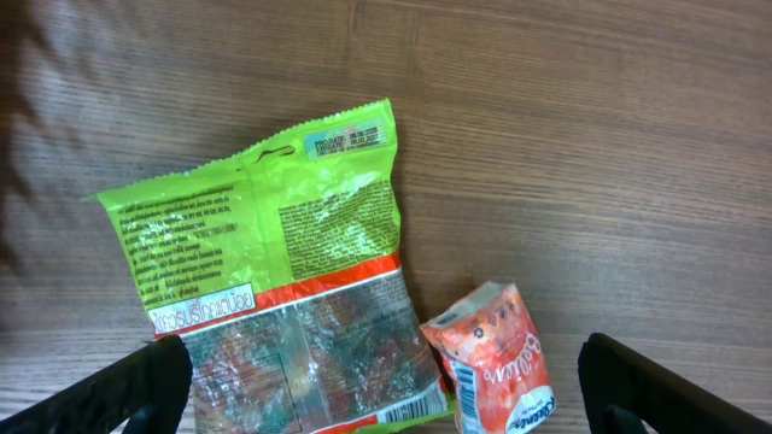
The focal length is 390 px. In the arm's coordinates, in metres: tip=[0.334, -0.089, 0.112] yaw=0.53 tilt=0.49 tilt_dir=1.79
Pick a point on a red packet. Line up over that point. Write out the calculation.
Red packet: pixel (484, 335)
Spot straight below the gripper: (353, 289)
Gap right in the picture ≈ 0.061 m
Gap up in the picture ≈ -0.021 m
Picture right, in the arm's axes = (cos(yaw), sin(yaw)) = (cos(0.53), sin(0.53)) = (0.863, 0.506)
Picture up, in the arm's axes = (-sin(yaw), cos(yaw)) = (-0.506, 0.863)
Move = gap right × picture right + gap up × picture up = 0.061 × (0.863, 0.506) + (-0.021) × (-0.506, 0.863) = (0.063, 0.013) m
Target = tip + move = (0.334, -0.089) + (0.063, 0.013) = (0.397, -0.076) m
Length of the move = √(0.063² + 0.013²) = 0.064 m
Lined up before the move (within 0.02 m)? 0.064 ≥ 0.02, so no
